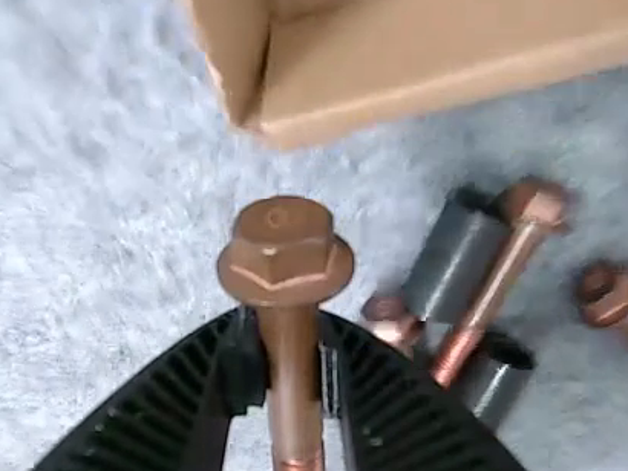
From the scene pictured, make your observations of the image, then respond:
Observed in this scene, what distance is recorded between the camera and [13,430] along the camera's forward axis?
0.23 m

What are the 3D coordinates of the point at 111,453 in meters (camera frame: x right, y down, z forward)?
(-0.027, 0.029, 0.092)

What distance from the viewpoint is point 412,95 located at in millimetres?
126

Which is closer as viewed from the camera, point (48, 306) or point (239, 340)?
point (239, 340)

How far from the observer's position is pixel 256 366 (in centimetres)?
11.6

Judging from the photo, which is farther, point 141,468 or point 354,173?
point 354,173

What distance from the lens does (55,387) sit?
8.72 inches

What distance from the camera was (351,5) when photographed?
0.551 ft

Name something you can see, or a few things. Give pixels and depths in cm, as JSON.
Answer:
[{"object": "brown cardboard box", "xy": [481, 31], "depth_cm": 13.5}, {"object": "copper-coloured hex-headed bolt", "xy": [284, 257], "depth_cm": 10.8}]

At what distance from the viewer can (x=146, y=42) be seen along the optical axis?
17.1cm

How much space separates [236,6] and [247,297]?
0.07m

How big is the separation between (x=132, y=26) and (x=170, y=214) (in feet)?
0.17

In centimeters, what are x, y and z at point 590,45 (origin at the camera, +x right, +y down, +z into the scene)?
(4.8, -3.3, 12.0)

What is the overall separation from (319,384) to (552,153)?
0.10m

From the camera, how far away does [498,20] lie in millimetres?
137

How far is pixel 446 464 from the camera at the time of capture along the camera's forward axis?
0.09m

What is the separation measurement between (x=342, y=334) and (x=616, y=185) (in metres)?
0.12

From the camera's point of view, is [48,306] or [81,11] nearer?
[81,11]
